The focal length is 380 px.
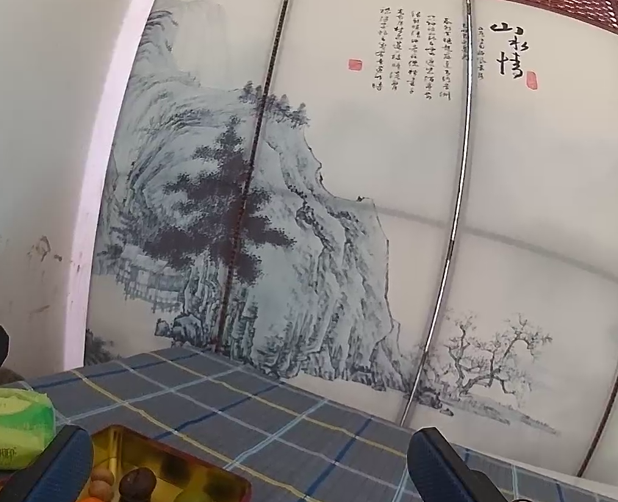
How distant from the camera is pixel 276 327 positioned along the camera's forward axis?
87.9 centimetres

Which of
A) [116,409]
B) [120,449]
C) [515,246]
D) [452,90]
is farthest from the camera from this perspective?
[452,90]

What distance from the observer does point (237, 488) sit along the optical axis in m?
0.311

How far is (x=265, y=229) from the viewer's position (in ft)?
2.941

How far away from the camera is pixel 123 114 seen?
1.024 meters

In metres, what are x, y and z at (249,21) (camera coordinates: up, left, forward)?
(0.674, 0.137, 0.935)

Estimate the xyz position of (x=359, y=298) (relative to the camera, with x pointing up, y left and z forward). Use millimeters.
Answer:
(-104, -113, 838)

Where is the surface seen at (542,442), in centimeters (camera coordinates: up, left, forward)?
(-39.5, -55.8, 65.8)

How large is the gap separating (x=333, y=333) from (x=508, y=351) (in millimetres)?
410

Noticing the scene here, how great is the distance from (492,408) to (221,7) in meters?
1.294

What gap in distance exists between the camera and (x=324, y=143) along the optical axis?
0.874 m

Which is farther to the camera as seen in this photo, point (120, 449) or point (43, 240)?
point (43, 240)

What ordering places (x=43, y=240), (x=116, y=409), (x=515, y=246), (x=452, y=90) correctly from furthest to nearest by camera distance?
(x=43, y=240)
(x=452, y=90)
(x=515, y=246)
(x=116, y=409)

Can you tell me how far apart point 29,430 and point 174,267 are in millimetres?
699

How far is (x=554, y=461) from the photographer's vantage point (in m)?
0.634

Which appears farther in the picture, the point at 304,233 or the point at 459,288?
the point at 304,233

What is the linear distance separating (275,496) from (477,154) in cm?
79.1

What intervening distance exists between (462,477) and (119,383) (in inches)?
24.13

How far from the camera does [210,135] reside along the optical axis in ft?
3.090

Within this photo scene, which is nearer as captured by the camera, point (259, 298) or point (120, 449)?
point (120, 449)

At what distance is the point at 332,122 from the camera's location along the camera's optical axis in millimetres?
872

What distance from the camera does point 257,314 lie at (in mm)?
892

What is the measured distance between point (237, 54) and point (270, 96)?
0.598 feet
